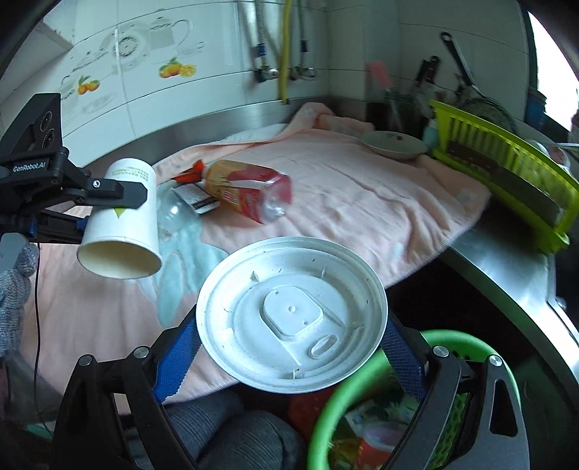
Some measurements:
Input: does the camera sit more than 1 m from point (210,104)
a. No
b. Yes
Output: a
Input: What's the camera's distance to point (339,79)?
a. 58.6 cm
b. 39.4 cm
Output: a
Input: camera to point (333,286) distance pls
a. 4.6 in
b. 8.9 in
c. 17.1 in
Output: a
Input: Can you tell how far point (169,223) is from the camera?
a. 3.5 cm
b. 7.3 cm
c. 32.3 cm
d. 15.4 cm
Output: c
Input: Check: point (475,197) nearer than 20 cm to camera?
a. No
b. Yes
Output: a
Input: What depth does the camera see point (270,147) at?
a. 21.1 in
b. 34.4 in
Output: a
